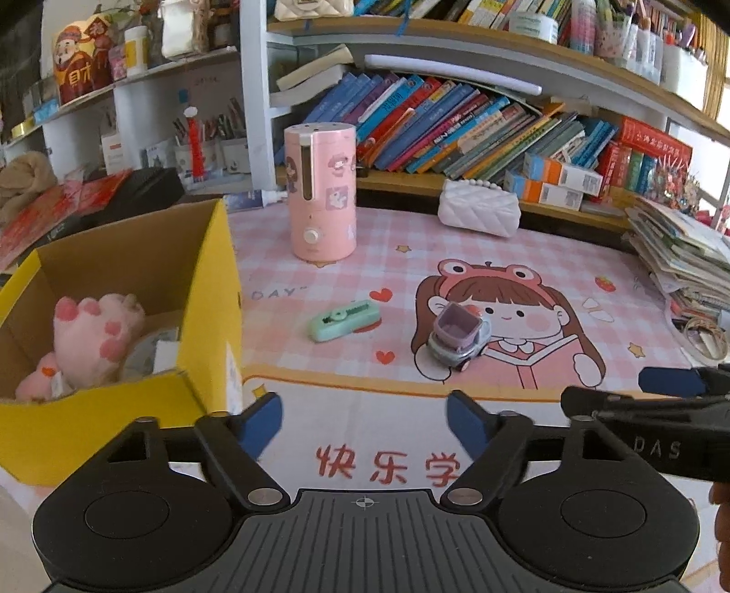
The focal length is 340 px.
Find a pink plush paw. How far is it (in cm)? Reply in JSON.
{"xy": [96, 338], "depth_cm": 21.3}
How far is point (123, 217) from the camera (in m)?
0.489
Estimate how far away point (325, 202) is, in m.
0.367
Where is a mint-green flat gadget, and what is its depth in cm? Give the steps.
Pixel: (345, 319)
Opposite edges: (308, 334), (378, 308)
Size in the image = sqrt((378 - 308)**2 + (334 - 308)**2) = 75 px
True size ~ 7.2 cm
Depth = focal length * true size / size in the image = 340 * 7.2 / 75 = 32.6 cm
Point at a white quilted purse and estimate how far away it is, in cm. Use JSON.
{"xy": [479, 212], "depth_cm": 46.1}
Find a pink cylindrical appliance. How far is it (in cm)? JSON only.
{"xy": [320, 194], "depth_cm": 35.8}
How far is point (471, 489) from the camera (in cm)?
6.2
